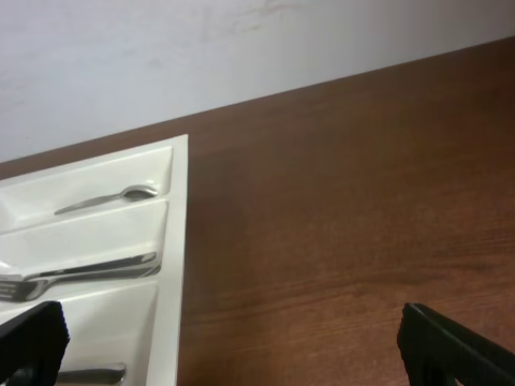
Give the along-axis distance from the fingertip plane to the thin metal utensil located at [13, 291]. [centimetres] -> about 20.0 cm
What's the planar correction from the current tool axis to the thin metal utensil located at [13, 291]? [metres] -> left by 0.217 m / down by 0.163 m
